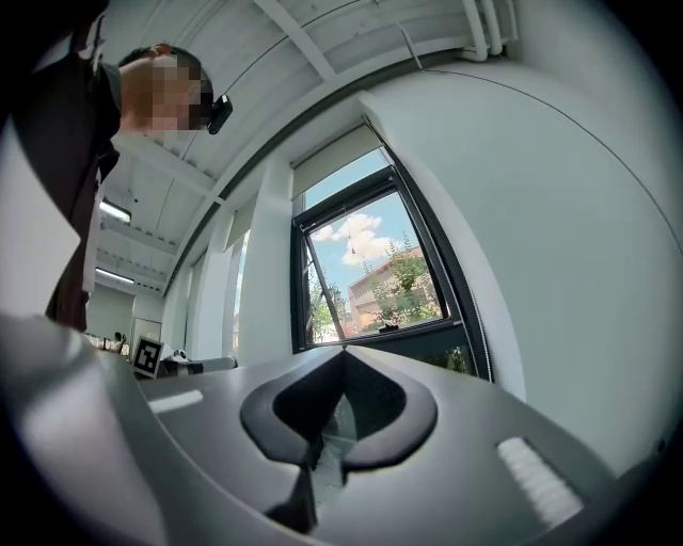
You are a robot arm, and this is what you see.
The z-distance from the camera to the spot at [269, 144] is 115.7 cm.
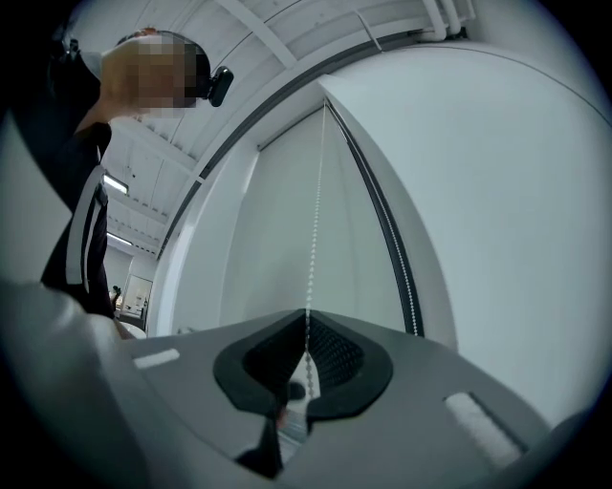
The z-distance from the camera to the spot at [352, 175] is 47.4 cm.
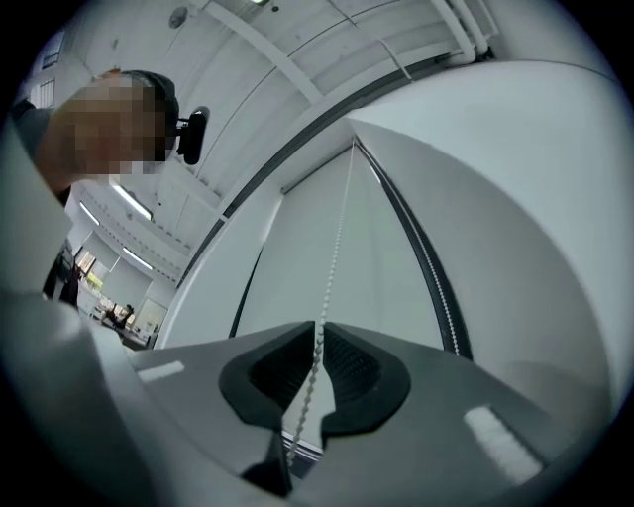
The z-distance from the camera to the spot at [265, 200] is 102.1 cm.
